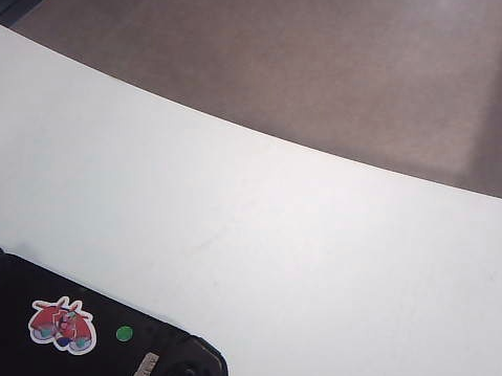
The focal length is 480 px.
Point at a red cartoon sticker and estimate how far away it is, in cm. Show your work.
Position in the image: (61, 324)
Edge pixels: (34, 314), (95, 333)
Span in pixels = sqrt((95 - 34)^2 + (333 - 314)^2) = 64 px
True span: about 4.2 cm
Distance from the camera = focal length * true span / span in pixels = 480 * 4.2 / 64 = 31.5 cm
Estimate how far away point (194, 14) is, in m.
1.789
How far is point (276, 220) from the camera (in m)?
0.381
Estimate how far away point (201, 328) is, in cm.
33.1
